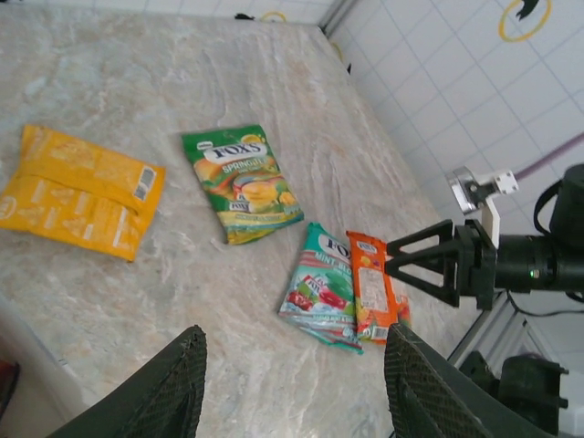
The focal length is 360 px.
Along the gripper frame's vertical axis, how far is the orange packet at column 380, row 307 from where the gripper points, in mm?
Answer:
263 millimetres down
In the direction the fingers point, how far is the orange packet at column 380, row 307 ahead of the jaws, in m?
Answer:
0.316 metres
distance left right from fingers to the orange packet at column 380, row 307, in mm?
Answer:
121 millimetres to the right
